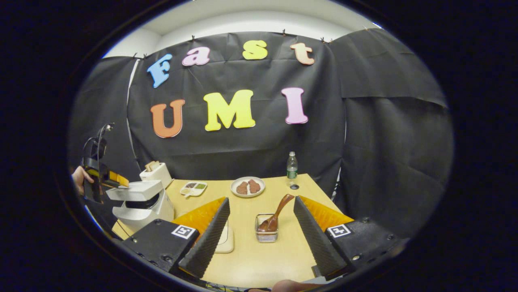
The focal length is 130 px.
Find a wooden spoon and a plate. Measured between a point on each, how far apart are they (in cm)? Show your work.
Wooden spoon: at (268, 225), depth ≈ 35.0 cm
Plate: at (236, 183), depth ≈ 77.1 cm
Gap across the image ≈ 17.7 cm
Depth gap = 77.1 - 35.0 = 42.1 cm
Distance = √(gap across the image² + depth gap²) = √(17.7² + 42.1²) = 45.7 cm
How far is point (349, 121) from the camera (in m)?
0.845
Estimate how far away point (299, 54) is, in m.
0.800
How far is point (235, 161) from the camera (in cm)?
91.8
